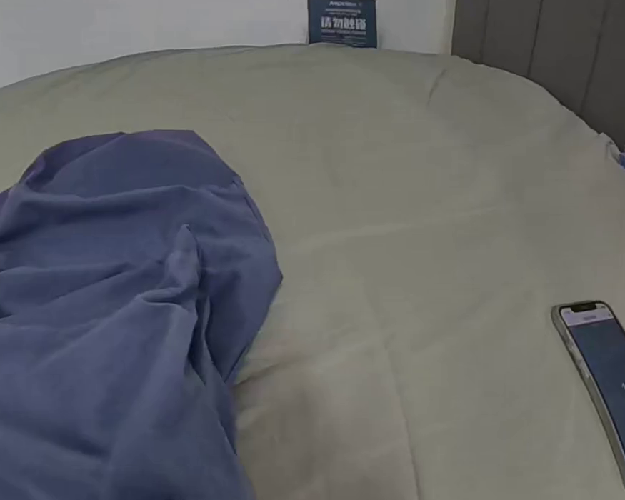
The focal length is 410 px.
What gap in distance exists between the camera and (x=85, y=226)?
26.4 cm

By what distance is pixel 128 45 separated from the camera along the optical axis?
85.2cm

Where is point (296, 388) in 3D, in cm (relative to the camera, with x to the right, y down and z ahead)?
(-0.7, 7.2, 20.6)

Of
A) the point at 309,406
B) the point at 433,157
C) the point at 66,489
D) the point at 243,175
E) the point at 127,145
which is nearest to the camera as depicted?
the point at 66,489

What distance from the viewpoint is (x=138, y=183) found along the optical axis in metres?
0.29

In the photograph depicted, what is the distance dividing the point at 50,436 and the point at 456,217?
0.33 metres

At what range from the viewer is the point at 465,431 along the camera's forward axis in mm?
200

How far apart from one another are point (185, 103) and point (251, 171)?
0.22 m

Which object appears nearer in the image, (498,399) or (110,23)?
(498,399)

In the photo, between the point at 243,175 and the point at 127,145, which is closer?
the point at 127,145

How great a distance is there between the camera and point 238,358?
0.693 feet

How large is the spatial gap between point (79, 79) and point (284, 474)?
0.81m

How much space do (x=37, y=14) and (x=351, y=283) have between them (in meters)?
0.99

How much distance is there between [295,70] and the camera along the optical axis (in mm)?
662

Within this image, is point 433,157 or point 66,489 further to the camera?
point 433,157

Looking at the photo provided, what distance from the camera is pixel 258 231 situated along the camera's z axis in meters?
0.28

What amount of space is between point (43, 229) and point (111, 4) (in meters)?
0.81

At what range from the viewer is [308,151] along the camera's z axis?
16.00 inches

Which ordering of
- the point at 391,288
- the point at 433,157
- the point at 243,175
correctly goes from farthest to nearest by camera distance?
the point at 433,157
the point at 243,175
the point at 391,288

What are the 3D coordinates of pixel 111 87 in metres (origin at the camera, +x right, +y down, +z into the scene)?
(-0.318, -0.293, 0.607)

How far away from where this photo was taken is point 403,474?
17.8cm

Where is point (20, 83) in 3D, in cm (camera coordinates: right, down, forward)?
(-63.1, -43.1, 73.5)

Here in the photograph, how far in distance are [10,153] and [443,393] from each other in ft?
1.72
